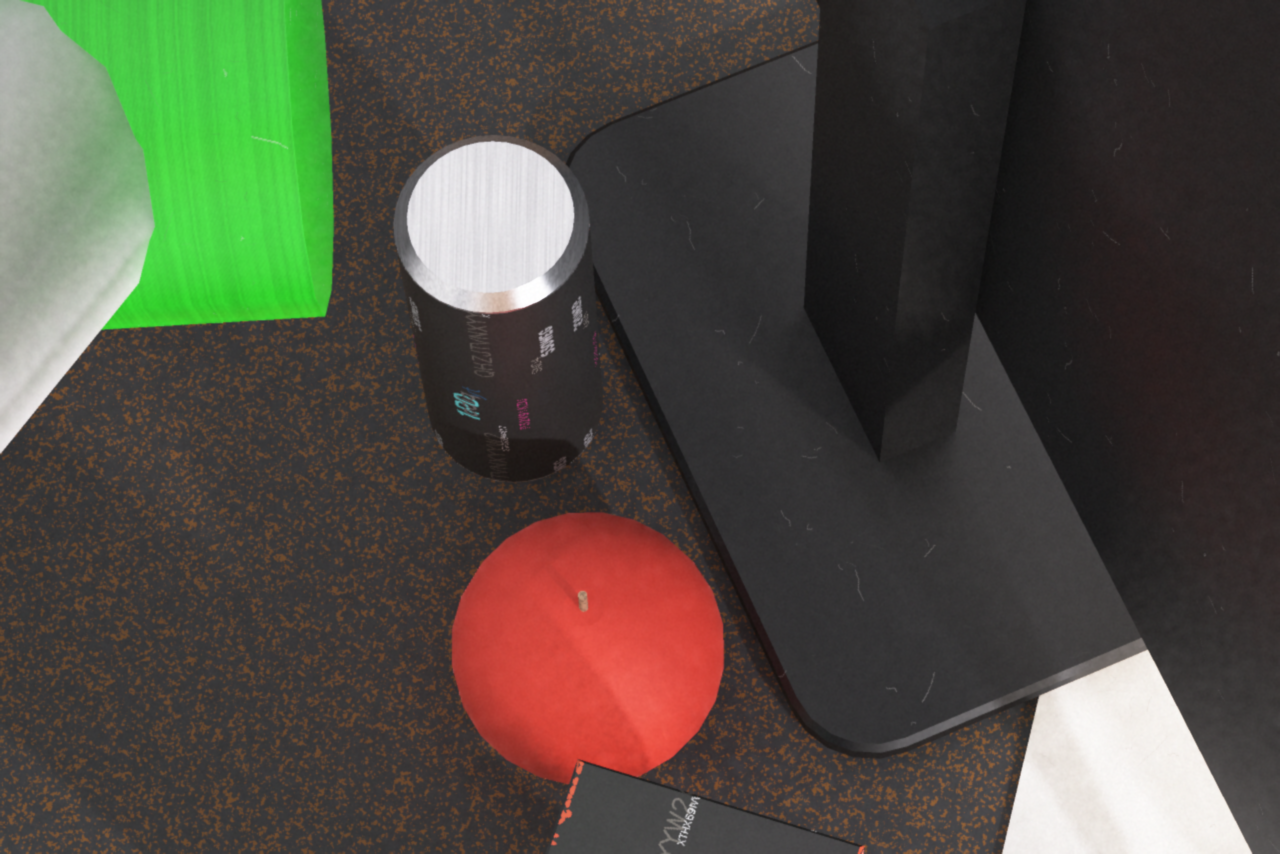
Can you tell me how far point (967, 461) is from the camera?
1.074 metres

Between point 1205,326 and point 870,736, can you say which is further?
point 870,736

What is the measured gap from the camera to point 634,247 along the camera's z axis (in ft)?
3.616

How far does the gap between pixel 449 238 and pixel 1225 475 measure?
240 mm

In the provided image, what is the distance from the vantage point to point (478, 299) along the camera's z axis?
965mm

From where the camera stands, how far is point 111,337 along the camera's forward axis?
3.636 ft

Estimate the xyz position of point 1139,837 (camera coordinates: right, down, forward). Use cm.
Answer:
(14.4, 11.8, 104.0)

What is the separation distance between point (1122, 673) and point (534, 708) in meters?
0.181

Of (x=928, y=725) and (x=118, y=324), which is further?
(x=928, y=725)

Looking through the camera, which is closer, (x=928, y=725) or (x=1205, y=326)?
(x=1205, y=326)

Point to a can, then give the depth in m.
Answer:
(502, 305), 0.966 m

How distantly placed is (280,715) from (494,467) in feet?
0.317

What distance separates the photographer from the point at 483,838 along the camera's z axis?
1.046 meters

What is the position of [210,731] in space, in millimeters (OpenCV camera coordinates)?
(-126, 89, 1060)

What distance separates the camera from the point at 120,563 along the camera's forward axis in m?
1.080

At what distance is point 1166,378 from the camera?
0.848m

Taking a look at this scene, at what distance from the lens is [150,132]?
2.187 feet

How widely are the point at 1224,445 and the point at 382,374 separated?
350 millimetres
